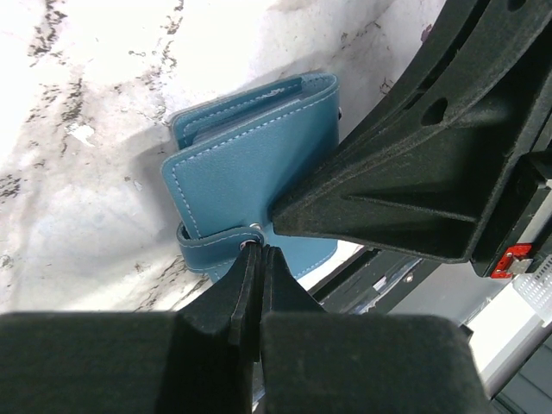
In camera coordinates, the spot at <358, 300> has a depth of 32.0 cm.
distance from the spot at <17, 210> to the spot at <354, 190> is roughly 11.7 cm
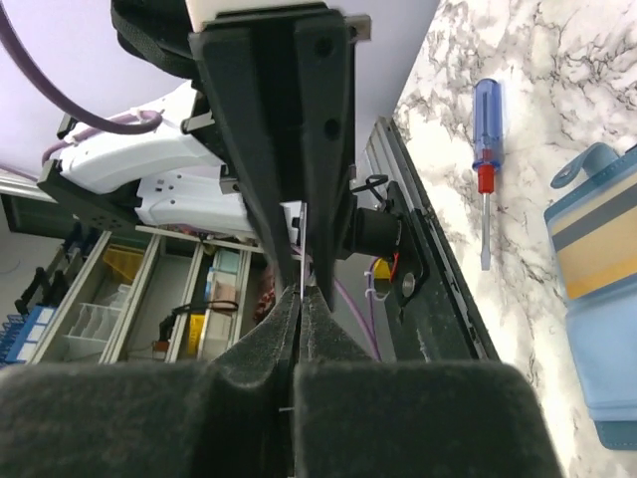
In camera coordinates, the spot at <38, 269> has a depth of 254.0 cm.
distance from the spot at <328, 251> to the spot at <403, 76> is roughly 60.0 cm
